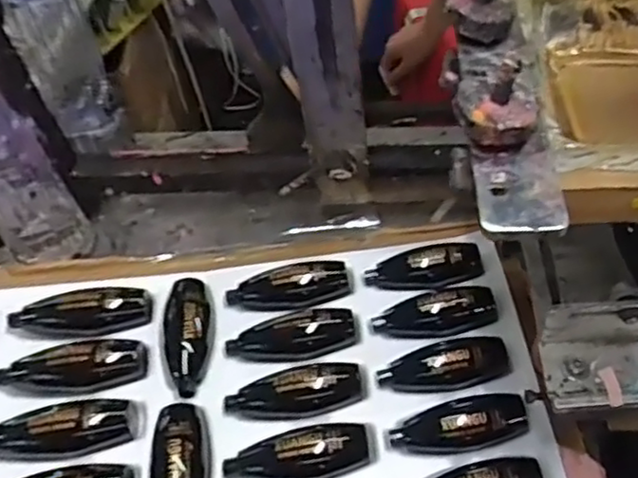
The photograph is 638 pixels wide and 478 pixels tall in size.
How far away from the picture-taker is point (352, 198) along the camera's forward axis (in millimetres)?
650

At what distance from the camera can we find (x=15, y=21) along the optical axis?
0.600 metres

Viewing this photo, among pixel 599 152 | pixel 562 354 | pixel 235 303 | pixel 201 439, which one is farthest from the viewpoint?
pixel 235 303

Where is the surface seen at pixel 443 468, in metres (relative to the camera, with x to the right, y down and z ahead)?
(0.092, 0.170, 0.469)

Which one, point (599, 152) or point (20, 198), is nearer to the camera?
point (599, 152)

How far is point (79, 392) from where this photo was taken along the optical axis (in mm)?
556

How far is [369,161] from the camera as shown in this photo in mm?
619

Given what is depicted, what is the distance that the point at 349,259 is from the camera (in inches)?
23.26

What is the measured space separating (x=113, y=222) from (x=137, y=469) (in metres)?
0.281

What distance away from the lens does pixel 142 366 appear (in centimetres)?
55.5

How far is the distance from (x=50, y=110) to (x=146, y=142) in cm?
15.4

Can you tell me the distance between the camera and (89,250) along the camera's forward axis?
681 millimetres

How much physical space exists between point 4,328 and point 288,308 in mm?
219

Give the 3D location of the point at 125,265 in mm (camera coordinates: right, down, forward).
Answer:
(-166, 25, 649)

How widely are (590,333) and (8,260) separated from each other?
1.738 ft

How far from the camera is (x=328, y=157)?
60.8 cm

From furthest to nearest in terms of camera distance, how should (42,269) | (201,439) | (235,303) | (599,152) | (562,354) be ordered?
(42,269)
(235,303)
(201,439)
(562,354)
(599,152)

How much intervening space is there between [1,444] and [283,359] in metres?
0.201

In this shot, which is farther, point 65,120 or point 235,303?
point 65,120

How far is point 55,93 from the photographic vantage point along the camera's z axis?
64.7 cm

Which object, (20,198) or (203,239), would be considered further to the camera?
(203,239)

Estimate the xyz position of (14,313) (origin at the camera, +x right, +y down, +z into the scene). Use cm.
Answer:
(-23.5, 6.2, 59.8)

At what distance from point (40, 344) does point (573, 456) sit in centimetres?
42.9
